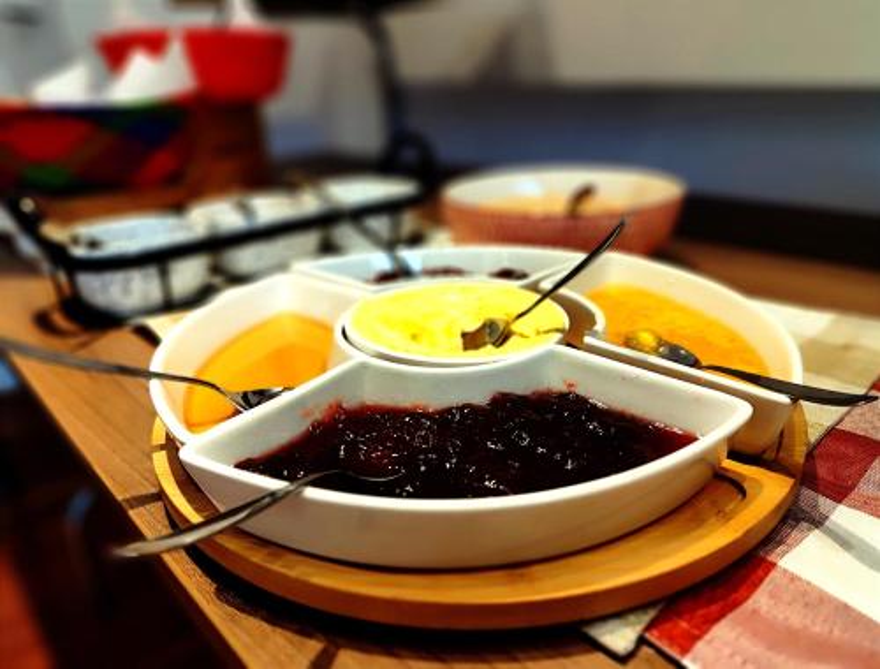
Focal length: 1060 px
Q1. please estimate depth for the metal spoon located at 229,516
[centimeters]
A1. 43.3

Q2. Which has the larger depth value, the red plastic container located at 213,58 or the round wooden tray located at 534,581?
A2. red plastic container

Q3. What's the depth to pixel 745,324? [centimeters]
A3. 59.5

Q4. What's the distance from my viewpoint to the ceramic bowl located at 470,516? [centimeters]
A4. 42.4

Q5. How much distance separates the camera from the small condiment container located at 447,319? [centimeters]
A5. 58.2

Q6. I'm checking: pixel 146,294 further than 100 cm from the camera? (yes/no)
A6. No.

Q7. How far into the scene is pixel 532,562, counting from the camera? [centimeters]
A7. 44.7

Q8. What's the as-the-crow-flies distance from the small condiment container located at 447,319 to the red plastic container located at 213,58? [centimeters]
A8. 57.2

